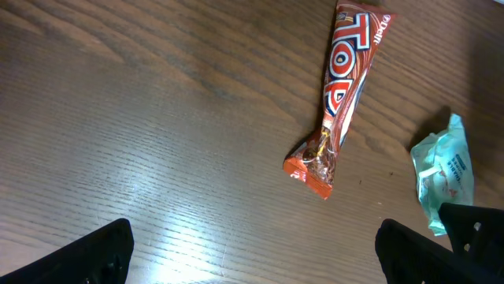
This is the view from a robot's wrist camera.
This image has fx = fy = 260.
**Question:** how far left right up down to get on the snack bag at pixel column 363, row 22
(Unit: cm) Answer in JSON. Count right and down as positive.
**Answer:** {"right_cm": 9.2, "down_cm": -6.9}

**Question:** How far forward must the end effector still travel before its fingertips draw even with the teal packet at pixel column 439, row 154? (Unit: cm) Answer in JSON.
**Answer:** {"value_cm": 15.8}

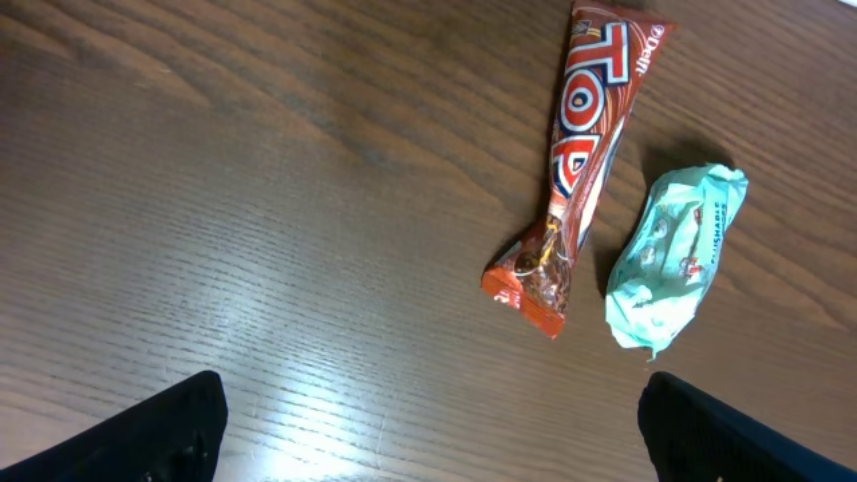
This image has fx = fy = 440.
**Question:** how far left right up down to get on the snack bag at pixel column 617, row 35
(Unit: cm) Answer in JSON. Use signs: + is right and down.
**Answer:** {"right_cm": 9.3, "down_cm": -7.0}

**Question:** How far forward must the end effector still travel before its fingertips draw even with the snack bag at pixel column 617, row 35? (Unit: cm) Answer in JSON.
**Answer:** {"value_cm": 16.7}

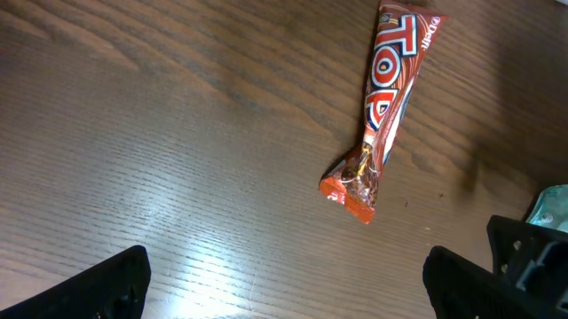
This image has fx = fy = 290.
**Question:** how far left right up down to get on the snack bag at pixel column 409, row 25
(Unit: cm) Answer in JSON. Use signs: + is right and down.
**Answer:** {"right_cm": 9.2, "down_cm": -6.9}

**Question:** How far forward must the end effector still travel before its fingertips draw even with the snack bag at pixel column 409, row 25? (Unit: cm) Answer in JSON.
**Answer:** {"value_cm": 16.7}

